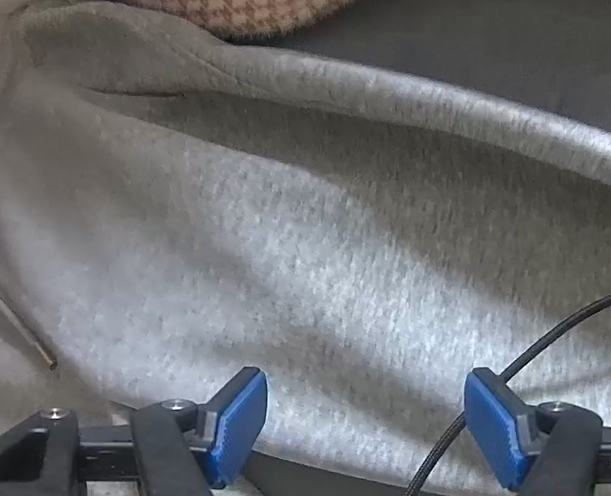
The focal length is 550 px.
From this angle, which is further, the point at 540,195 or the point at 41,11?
the point at 41,11

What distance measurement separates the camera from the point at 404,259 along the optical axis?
0.807 ft

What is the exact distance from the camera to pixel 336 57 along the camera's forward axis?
0.318 meters

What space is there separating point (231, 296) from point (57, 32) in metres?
0.244

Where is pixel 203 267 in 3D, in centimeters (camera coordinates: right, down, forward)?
(-5.1, 0.9, 27.3)

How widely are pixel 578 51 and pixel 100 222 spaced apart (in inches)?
11.60

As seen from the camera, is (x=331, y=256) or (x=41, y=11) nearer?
(x=331, y=256)

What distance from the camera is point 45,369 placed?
0.997 ft

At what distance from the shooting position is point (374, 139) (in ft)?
0.893

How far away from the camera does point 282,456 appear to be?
23.0 centimetres

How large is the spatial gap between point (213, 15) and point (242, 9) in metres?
0.018

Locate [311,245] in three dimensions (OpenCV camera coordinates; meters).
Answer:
(0.003, -0.001, 0.259)

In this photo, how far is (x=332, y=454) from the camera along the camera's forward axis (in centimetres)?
22.3

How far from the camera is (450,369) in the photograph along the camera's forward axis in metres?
0.221

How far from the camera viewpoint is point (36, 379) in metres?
0.305

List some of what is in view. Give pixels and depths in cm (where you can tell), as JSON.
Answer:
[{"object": "grey sweatshirt", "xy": [353, 234]}, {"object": "dark grey sheet", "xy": [427, 58], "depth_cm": 30.0}]

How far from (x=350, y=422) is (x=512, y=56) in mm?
217
